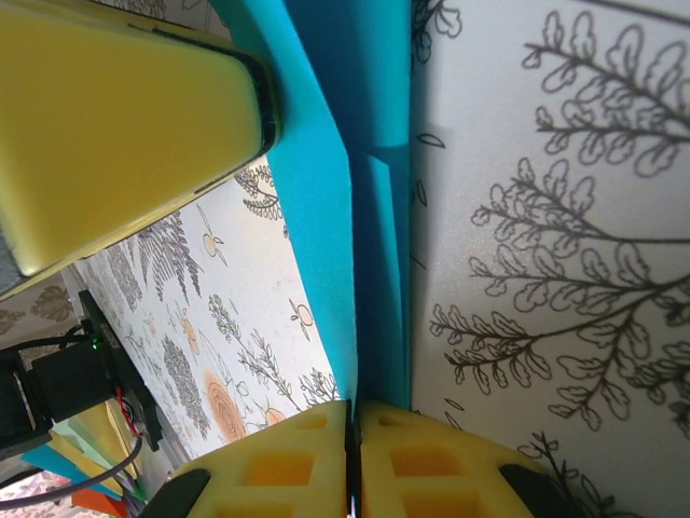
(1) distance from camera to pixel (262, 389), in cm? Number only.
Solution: 14.2
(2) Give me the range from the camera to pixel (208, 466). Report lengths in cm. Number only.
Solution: 6.4
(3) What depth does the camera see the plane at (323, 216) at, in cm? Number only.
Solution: 7.6
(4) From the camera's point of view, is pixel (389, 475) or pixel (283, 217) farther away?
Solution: pixel (283, 217)
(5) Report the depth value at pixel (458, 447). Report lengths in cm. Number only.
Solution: 6.9
